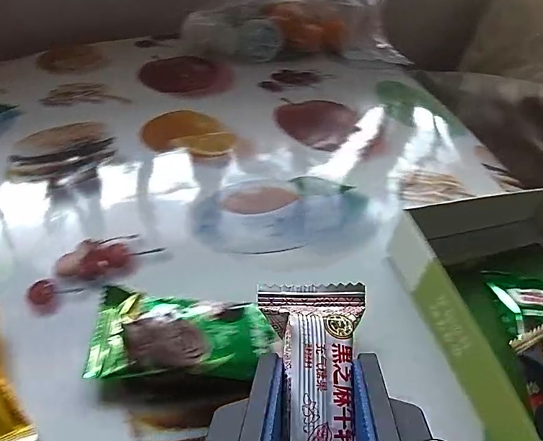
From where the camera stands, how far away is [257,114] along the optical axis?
0.377m

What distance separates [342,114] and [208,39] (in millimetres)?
169

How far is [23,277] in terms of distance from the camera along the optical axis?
0.234 m

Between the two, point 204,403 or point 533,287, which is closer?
point 204,403

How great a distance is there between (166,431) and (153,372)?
2.9 cm

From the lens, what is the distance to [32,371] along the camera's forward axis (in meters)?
0.195

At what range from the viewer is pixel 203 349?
7.89 inches

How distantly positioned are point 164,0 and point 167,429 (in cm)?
47.7

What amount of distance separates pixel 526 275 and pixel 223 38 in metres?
0.364

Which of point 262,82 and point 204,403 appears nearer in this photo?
point 204,403

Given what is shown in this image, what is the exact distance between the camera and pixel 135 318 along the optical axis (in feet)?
0.701

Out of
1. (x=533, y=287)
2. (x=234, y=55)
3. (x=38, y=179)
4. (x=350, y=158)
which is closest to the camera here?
(x=533, y=287)

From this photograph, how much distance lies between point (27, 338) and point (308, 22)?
0.396 meters

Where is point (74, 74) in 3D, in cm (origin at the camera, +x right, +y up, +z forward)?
(-20.2, 15.0, 40.5)

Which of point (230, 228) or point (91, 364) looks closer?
point (91, 364)

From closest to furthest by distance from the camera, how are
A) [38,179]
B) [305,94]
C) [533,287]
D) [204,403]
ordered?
1. [204,403]
2. [533,287]
3. [38,179]
4. [305,94]

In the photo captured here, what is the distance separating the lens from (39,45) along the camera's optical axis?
0.453 meters

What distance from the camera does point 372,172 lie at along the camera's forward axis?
336mm

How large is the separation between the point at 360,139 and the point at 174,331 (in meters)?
0.235

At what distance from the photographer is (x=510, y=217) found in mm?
299

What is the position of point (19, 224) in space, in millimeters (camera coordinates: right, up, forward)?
(-168, 0, 262)

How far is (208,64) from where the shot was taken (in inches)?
17.25

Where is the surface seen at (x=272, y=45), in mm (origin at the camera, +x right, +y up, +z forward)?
(-1, 186, 447)
